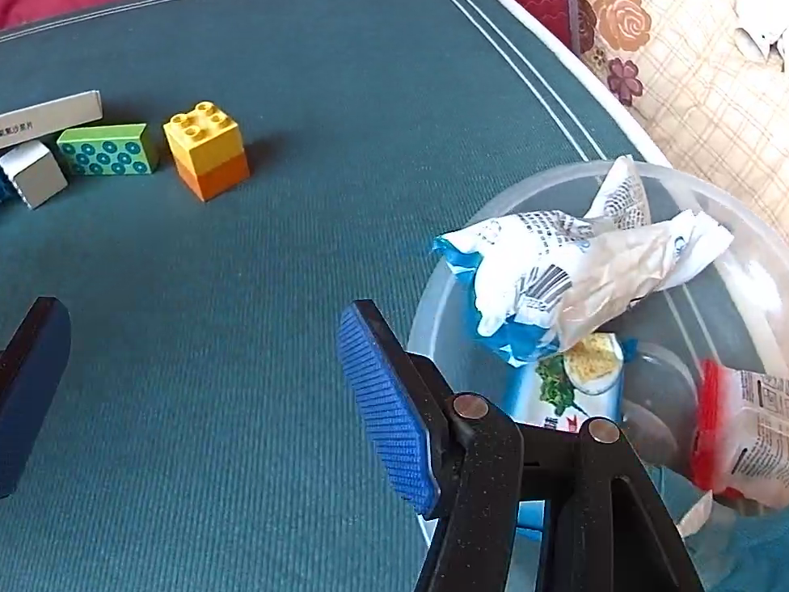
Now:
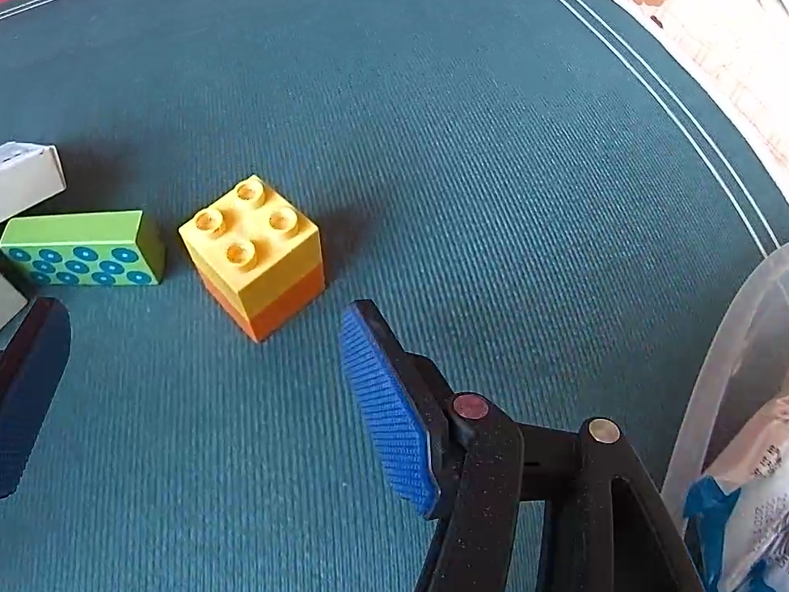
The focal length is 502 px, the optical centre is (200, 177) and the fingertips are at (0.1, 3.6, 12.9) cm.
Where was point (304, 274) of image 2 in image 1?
[233, 156]
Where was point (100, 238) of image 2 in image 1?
[119, 136]
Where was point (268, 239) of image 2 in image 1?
[209, 127]
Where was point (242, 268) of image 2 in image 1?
[192, 139]
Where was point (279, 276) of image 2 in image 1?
[216, 151]
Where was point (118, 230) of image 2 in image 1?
[130, 132]
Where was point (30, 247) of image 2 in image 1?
[76, 142]
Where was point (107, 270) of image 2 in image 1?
[121, 161]
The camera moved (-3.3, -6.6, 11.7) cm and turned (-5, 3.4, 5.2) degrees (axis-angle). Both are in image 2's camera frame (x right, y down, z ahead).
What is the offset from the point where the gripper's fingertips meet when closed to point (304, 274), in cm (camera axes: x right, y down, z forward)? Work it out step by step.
Same point in image 1: (233, 156)
Lens distortion: small
With the camera's turn undone = (233, 156) rotated by (5, -3.4, -5.2) degrees = (199, 110)
Parallax in y = 110 − 274 = -164 px
Pixels from centre = 110 − 177 = -67 px
Depth = (focal length × move down − pixels from centre × move ahead) ÷ parallax = (502 × (-6.6) − (-67) × 11.7) ÷ (-164) = (-3313.2 − (-783.9)) ÷ (-164) = -2529.3 ÷ (-164) = 15.4 cm
Right of the camera ≈ 3.3 cm
Down from the camera ≈ 3.1 cm
From the fingertips = (right, down, depth) − fingertips = (3.3, 3.1, 15.4) − (0.1, 3.6, 12.9) = (3.2, -0.5, 2.5) cm
If I closed now, would that point be between the fingertips? no
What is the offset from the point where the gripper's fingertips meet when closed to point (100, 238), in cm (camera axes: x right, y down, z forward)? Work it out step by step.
Same point in image 1: (119, 136)
Lens distortion: small
With the camera's turn undone = (119, 136) rotated by (5, -3.4, -5.2) degrees = (82, 100)
Parallax in y = 100 − 238 = -138 px
Pixels from centre = 100 − 177 = -77 px
Depth = (focal length × move down − pixels from centre × move ahead) ÷ parallax = (502 × (-6.6) − (-77) × 11.7) ÷ (-138) = (-3313.2 − (-900.9)) ÷ (-138) = -2412.3 ÷ (-138) = 17.5 cm
Right of the camera = (x − centre x) × depth ÷ focal length = (100 − 200) × 17.5 ÷ 502 = -3.5 cm
Down from the camera = (y − centre y) × depth ÷ focal length = (238 − 177) × 17.5 ÷ 502 = 2.1 cm
From the fingertips = (right, down, depth) − fingertips = (-3.5, 2.1, 17.5) − (0.1, 3.6, 12.9) = (-3.6, -1.5, 4.6) cm
If I closed now, would that point be between the fingertips? no
